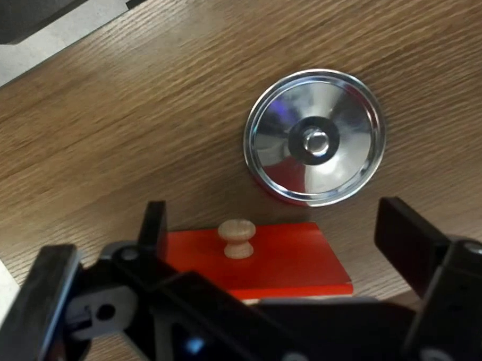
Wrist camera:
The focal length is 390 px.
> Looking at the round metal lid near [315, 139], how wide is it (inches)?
3.5 inches
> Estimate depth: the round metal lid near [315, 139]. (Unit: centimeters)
25.3 centimeters
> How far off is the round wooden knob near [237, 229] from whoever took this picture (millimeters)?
247 millimeters
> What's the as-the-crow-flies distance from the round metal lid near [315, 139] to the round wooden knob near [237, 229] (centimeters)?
7.7 centimeters
